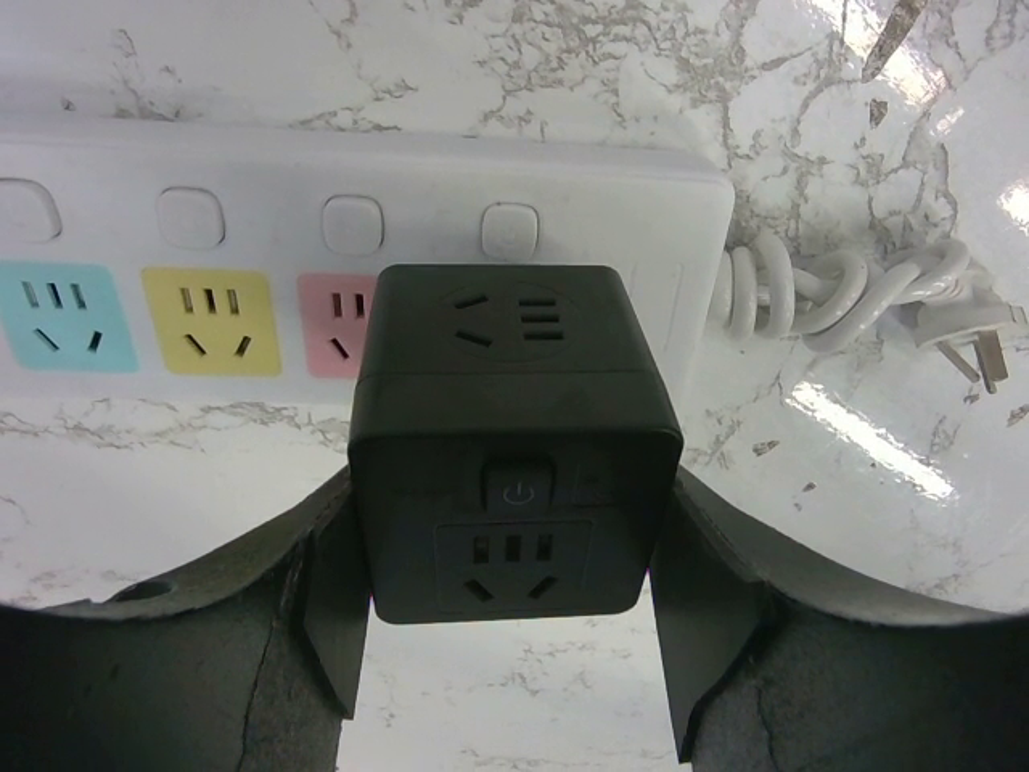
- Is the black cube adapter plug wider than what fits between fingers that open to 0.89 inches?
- yes
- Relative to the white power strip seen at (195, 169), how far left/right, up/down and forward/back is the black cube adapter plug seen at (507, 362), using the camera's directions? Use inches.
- right by 3.1 inches, down by 2.0 inches, back by 1.5 inches
